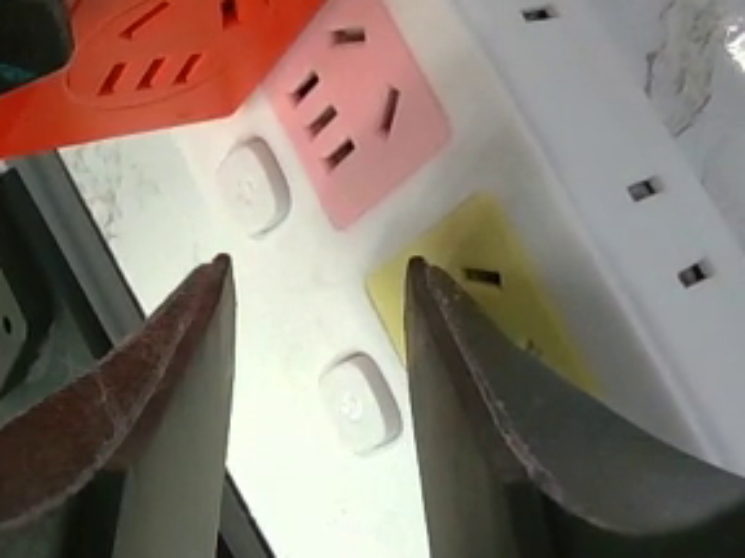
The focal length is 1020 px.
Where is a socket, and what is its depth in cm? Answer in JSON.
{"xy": [366, 120], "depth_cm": 15.6}
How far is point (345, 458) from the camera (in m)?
0.226
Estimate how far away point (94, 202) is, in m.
0.293
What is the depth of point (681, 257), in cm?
13.7
